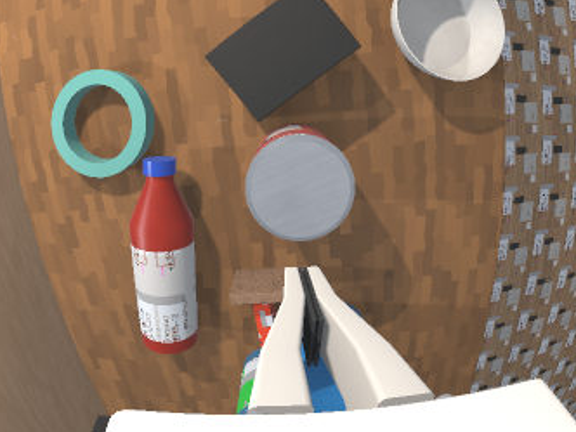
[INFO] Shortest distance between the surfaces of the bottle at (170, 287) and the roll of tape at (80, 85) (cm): 1.0
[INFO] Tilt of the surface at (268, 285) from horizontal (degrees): 89
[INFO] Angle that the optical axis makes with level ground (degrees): 72
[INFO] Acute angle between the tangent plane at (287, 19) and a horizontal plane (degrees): 0
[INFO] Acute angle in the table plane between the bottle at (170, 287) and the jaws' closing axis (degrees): 89
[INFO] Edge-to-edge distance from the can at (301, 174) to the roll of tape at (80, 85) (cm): 10.2
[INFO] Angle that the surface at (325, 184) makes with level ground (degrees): 0
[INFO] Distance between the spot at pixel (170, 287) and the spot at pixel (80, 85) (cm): 20.9
